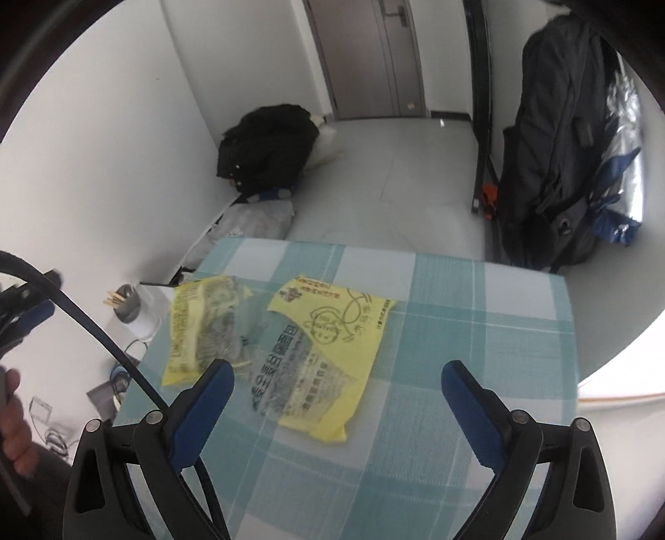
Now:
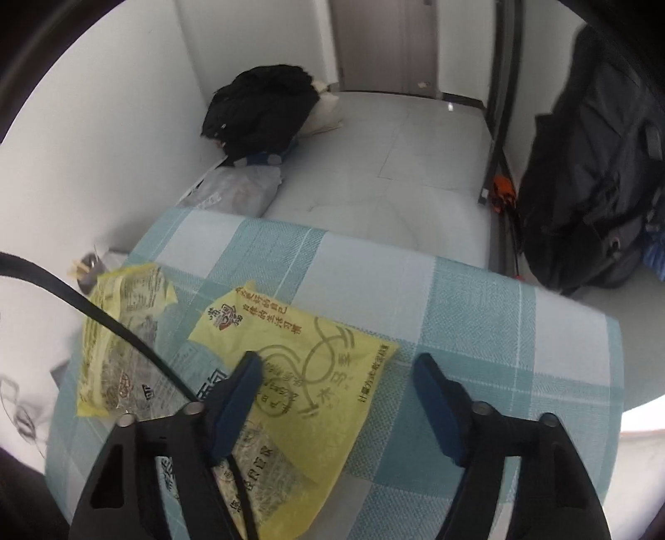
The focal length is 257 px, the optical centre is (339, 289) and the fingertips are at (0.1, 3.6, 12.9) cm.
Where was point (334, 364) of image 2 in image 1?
[360, 311]
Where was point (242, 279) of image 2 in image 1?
[297, 275]
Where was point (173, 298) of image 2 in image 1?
[249, 293]
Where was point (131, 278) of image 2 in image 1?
[211, 284]
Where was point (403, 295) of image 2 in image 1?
[397, 275]
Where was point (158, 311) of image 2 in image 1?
[238, 302]
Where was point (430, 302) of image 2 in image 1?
[414, 277]
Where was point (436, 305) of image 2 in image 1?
[417, 279]
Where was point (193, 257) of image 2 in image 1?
[256, 269]
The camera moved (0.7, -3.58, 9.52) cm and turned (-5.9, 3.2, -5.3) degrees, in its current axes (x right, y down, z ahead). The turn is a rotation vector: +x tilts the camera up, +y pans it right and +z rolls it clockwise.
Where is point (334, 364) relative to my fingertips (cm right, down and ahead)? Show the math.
Match in image 1: (360, 311)
Lens distortion: small
Corrected for the turn = (360, 311) rotated by (5.9, -3.2, 5.3) degrees = (345, 286)
Parallax in y = 286 - 364 = -78 px
Pixels from centre = 286 - 289 = -3 px
Depth = (focal length * move down - pixels from centre * move ahead) / parallax = (257 * (-3.58) - (-3) * 9.52) / (-78) = (-920.06 - (-28.56)) / (-78) = -891.5 / (-78) = 11.4 cm
Right of the camera = (x - centre x) * depth / focal length = (334 - 339) * 11.4 / 257 = -0.2 cm
Down from the camera = (y - centre y) * depth / focal length = (364 - 289) * 11.4 / 257 = 3.3 cm
Offset = (right, down, depth) - fingertips = (-0.2, 3.3, 11.4) - (0.1, 3.6, 12.9) = (-0.3, -0.3, -1.5) cm
Would the fingertips close on that exact spot? yes
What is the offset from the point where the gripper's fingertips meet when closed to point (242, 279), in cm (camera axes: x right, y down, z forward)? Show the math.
Match in image 1: (297, 275)
Lens distortion: too large to triangulate
Estimated depth ~ 16.0 cm
Right of the camera ~ -6.4 cm
Down from the camera ~ -0.6 cm
Offset = (right, down, depth) - fingertips = (-6.4, -0.6, 16.0) - (0.1, 3.6, 12.9) = (-6.5, -4.2, 3.1) cm
Would the fingertips close on that exact spot? no
